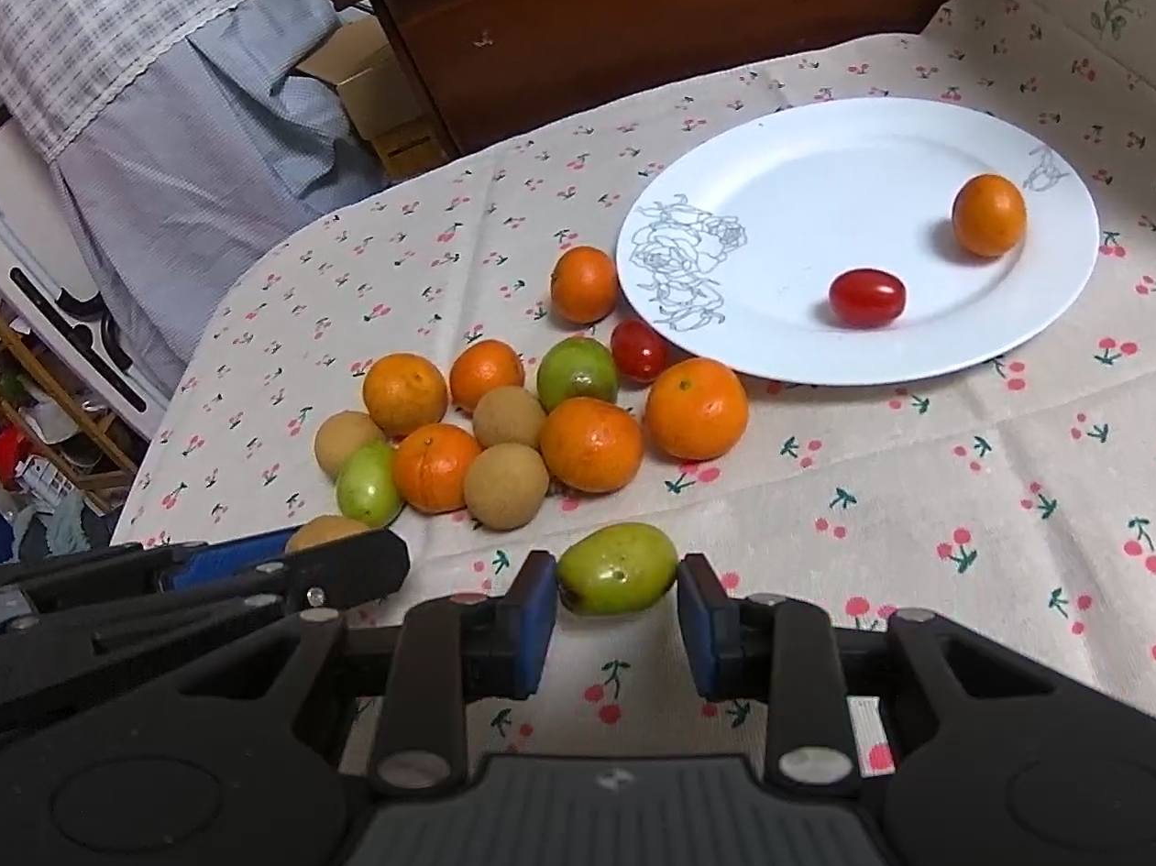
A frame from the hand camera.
1. Counting pixel rows from the top of the image, which of the cherry tomato at (869,298) or the green fruit at (614,571) has the higher row index?
The green fruit.
2. If you had to point to where the cherry tomato at (869,298) isn't, would you point left or right of centre?
Left.
3. To crop this photo so the cherry tomato at (869,298) is cut out but the green fruit at (614,571) stays in, which side should be trimmed: left or right?
Right.
4. In a camera coordinate system whose z axis points into the scene, would the green fruit at (614,571) sit at a higher z than the cherry tomato at (869,298)?
No.
